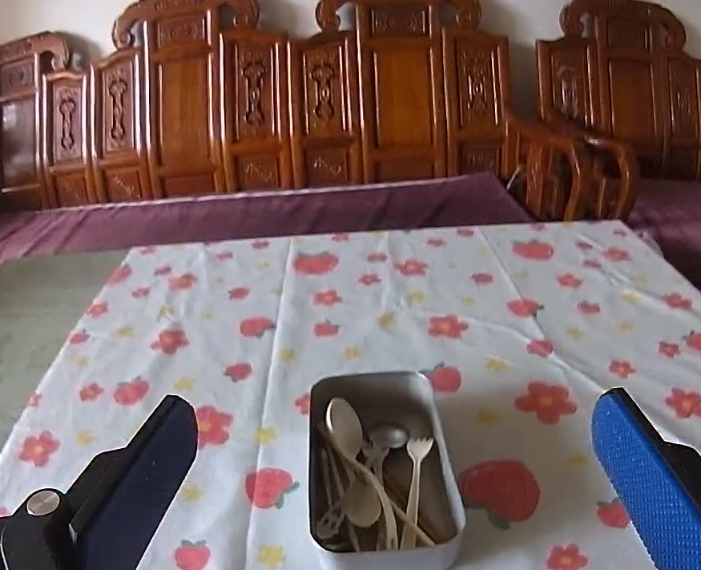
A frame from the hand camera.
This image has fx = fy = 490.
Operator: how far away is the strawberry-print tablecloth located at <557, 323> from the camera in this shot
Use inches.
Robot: 25.3 in
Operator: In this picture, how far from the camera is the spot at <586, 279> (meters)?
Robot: 0.738 m
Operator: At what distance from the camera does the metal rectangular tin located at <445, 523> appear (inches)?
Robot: 15.6 in
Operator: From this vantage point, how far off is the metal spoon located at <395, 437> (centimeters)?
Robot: 49.0 cm
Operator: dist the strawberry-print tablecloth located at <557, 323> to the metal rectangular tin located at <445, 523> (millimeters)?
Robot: 357 mm
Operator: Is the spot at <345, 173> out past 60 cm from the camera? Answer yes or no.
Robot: yes
